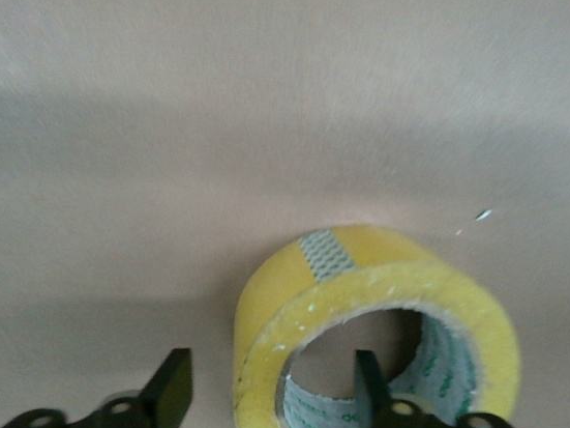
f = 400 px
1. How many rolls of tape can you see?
There is one roll of tape.
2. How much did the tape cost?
I can't tell from the photo.
3. I'm trying to figure out if the point at column 564, row 217 or the point at column 315, row 284 is closer to the camera. Which?
the point at column 315, row 284
4. between the tape at column 377, row 278 and the point at column 137, row 69 which is further from camera
the point at column 137, row 69
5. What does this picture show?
A roll of yellow tape sits on a plain greyish surface, with the black fingers of your gripper at the bottom edge.
